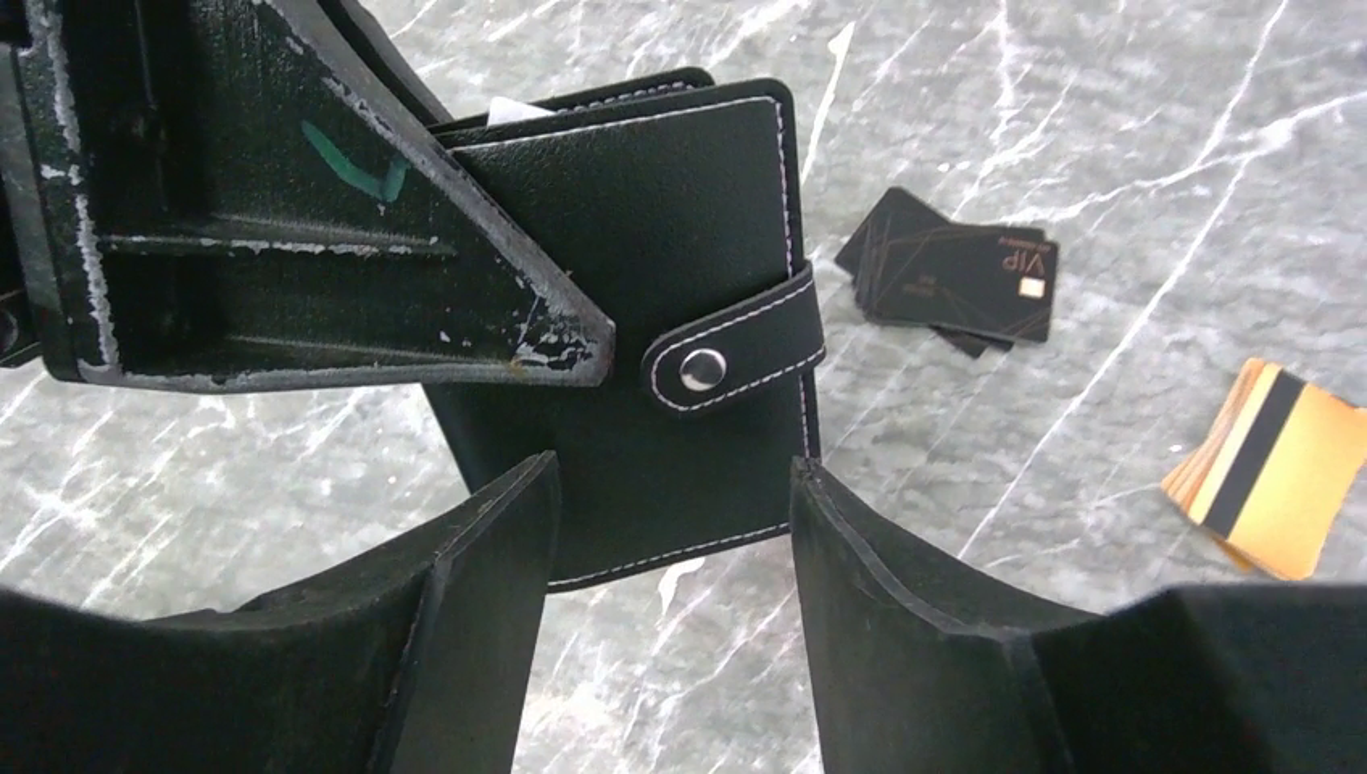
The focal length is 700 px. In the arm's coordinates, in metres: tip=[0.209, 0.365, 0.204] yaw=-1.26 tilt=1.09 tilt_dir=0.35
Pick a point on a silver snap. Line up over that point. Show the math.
Silver snap: pixel (705, 363)
Where the gripper would land: (672, 473)
Error right in the picture: about 0.009 m
Error up in the picture: about 0.021 m
Picture right, in the arm's axes = (cos(yaw), sin(yaw)) = (cos(-1.26), sin(-1.26)) = (0.306, -0.952)
Picture up, in the arm's axes = (-sin(yaw), cos(yaw)) = (0.952, 0.306)
Move = error right * picture right + error up * picture up = 0.009 * (0.306, -0.952) + 0.021 * (0.952, 0.306) = (0.023, -0.002) m
New position = tip + move = (0.209, 0.365) + (0.023, -0.002) = (0.232, 0.363) m
Length of the move = sqrt(0.023^2 + (-0.002)^2) = 0.023 m
Lined up before the move (within 0.02 m)? 0.023 >= 0.02, so no
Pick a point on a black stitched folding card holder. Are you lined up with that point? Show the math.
Black stitched folding card holder: pixel (642, 181)
Where the gripper would land: (672, 473)
Error right in the picture: about -0.002 m
Error up in the picture: about 0.051 m
Picture right, in the arm's axes = (cos(yaw), sin(yaw)) = (cos(-1.26), sin(-1.26)) = (0.306, -0.952)
Picture up, in the arm's axes = (-sin(yaw), cos(yaw)) = (0.952, 0.306)
Move = error right * picture right + error up * picture up = -0.002 * (0.306, -0.952) + 0.051 * (0.952, 0.306) = (0.048, 0.018) m
New position = tip + move = (0.209, 0.365) + (0.048, 0.018) = (0.257, 0.383) m
Length of the move = sqrt(0.048^2 + 0.018^2) = 0.051 m
Lined up (within 0.02 m)? 0.051 >= 0.02, so no
